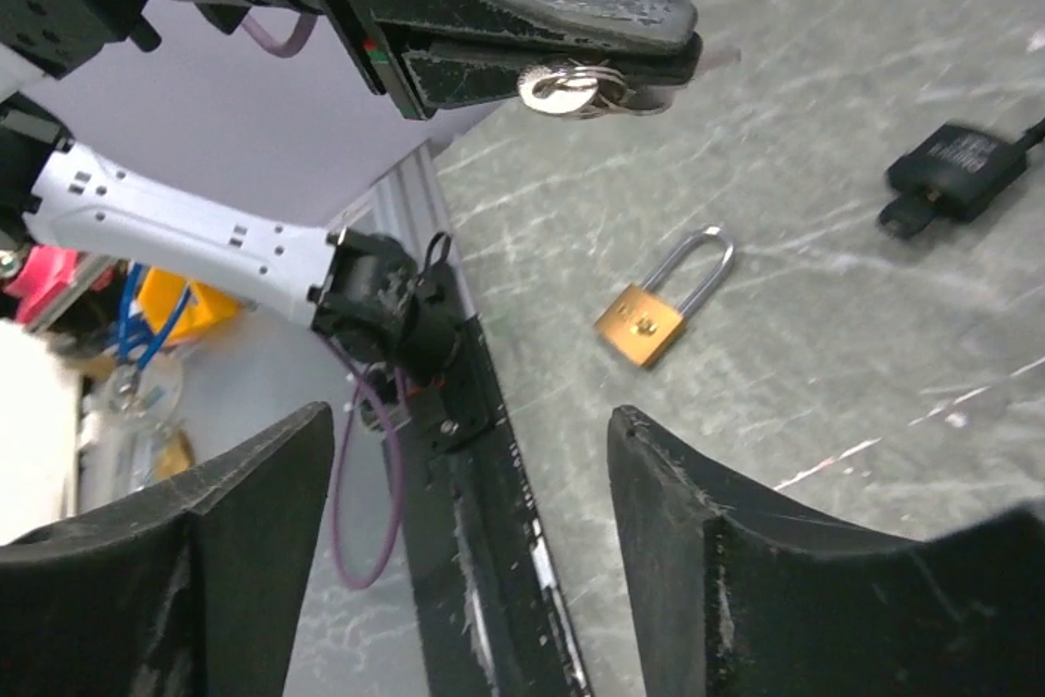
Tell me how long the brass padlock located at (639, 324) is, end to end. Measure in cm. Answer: 11.8cm
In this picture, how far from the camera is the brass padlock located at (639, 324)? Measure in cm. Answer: 47.0cm
